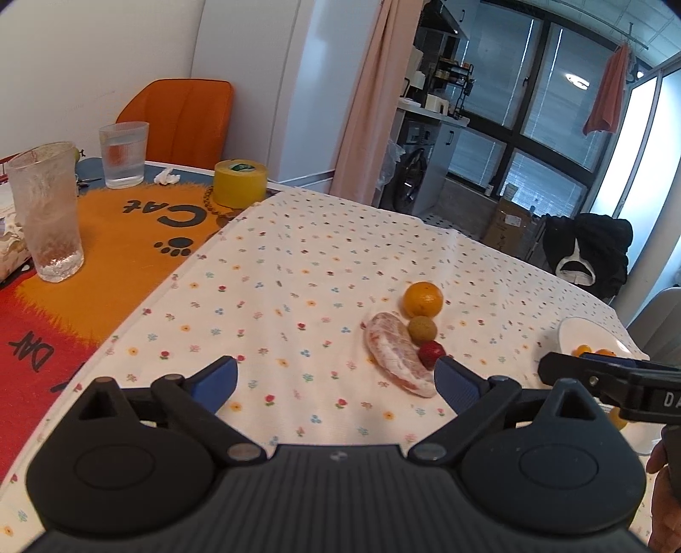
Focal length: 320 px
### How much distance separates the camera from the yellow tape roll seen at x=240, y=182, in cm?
About 39.5 cm from the camera.

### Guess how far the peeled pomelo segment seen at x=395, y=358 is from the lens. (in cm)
That's 23.0 cm.

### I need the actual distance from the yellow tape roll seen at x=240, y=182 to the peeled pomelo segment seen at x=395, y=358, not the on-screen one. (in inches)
It comes to 12.1 in.

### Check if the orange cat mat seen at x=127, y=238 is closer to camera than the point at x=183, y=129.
Yes.

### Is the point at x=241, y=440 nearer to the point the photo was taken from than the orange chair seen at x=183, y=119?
Yes.

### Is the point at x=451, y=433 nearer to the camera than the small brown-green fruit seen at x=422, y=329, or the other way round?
The nearer one is the point at x=451, y=433.

